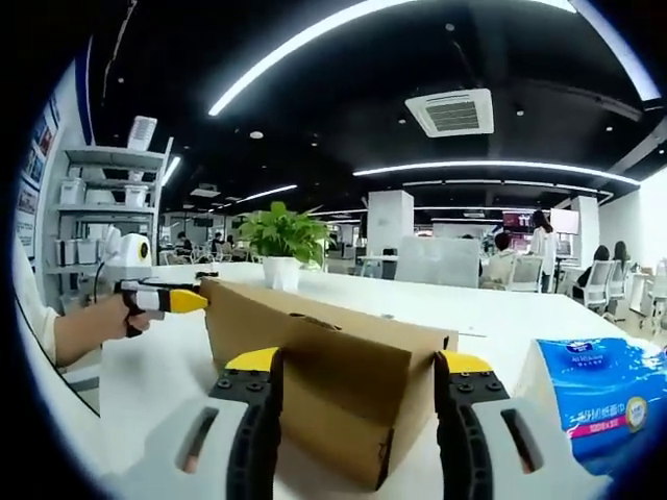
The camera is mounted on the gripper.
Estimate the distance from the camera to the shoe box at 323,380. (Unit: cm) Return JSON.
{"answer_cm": 10.3}
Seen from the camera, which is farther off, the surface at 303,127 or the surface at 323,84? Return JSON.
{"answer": "surface at 303,127"}
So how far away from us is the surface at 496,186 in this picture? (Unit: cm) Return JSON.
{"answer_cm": 438.8}
